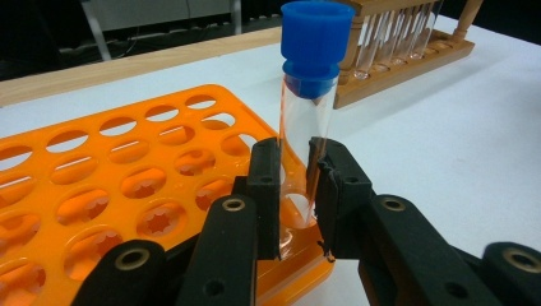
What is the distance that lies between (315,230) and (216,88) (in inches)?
4.47

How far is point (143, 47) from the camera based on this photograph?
1.76 meters

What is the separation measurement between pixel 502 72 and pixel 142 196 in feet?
1.29

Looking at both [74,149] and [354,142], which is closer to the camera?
[74,149]

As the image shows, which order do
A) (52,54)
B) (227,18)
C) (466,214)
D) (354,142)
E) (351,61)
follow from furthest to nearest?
(227,18)
(52,54)
(351,61)
(354,142)
(466,214)

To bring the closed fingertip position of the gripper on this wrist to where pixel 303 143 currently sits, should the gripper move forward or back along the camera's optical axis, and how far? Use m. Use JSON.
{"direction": "back", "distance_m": 0.041}

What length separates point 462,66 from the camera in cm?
32.1

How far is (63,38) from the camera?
1647 mm

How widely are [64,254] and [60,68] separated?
157.8cm

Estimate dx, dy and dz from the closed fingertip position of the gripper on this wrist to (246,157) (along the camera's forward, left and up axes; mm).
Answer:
(13, 20, 6)

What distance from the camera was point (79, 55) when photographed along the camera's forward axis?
166.7 cm

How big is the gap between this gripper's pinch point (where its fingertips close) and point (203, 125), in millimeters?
57

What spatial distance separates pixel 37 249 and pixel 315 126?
0.320 feet

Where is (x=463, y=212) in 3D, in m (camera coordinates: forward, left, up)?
(0.168, -0.118, -0.036)

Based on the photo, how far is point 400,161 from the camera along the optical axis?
0.653ft

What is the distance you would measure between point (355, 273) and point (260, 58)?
9.89 inches

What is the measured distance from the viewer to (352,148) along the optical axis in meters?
0.21

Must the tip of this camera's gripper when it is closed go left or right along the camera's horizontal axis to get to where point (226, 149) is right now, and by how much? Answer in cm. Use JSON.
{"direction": "left", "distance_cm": 3.1}

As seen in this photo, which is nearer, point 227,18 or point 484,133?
point 484,133

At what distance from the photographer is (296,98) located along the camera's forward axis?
64mm

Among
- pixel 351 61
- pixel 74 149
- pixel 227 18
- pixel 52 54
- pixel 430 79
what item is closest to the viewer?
pixel 74 149

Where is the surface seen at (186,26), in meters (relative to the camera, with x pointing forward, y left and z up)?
(1.992, 0.605, 0.922)

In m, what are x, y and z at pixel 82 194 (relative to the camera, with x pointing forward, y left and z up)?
(0.107, 0.074, -0.016)

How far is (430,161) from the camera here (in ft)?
0.66

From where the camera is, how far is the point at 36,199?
10.4 cm

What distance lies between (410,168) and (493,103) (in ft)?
0.48
